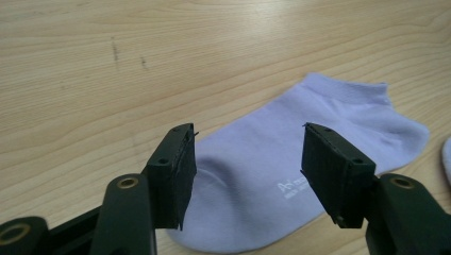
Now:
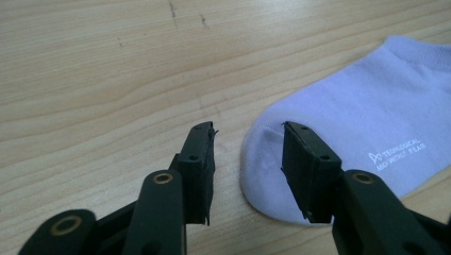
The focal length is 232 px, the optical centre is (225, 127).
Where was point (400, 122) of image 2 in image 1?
hidden
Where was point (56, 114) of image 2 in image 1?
out of view
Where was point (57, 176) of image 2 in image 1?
out of view
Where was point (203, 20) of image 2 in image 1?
[143, 62]
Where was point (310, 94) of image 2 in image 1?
[234, 129]
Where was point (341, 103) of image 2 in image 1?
[262, 136]
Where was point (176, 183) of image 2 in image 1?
on the gripper
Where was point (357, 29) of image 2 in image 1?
[283, 66]
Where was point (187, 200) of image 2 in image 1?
on the gripper
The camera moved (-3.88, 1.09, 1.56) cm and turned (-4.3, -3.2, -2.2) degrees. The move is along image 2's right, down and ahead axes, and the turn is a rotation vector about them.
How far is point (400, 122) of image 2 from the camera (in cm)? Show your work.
Match in image 1: hidden, so can't triangulate
Depth by eye ≈ 14.3 cm
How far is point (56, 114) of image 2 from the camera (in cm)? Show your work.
Match in image 1: out of view, so can't triangulate
Depth by eye ≈ 14.2 cm
